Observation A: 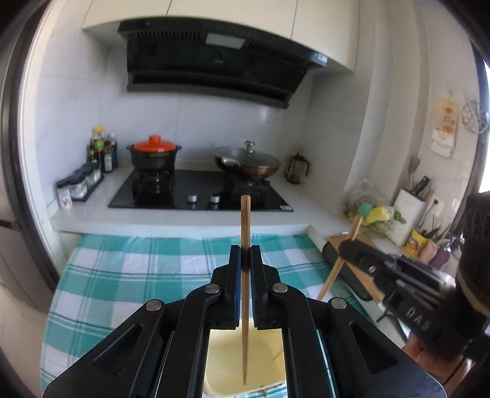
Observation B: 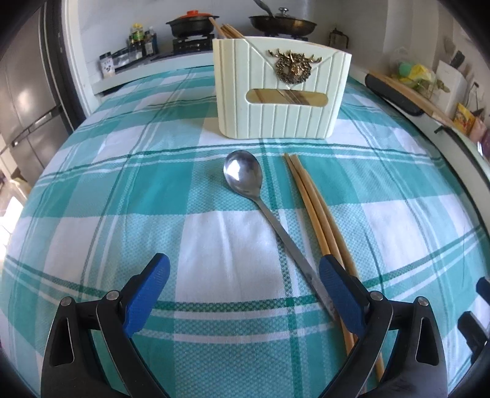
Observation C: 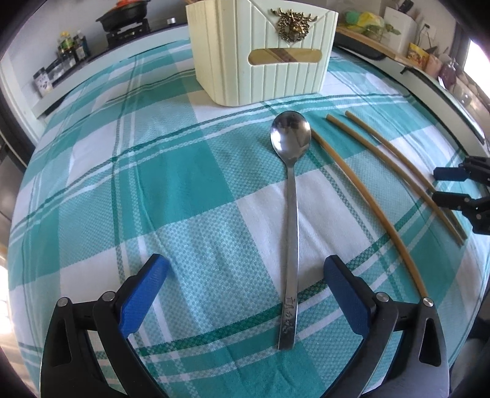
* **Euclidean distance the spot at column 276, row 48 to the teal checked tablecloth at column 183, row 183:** 6in
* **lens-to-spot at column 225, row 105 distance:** 8in
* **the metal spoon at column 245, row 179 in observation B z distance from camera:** 6in
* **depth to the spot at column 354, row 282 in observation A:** 19in
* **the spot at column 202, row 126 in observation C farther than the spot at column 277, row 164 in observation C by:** 1in
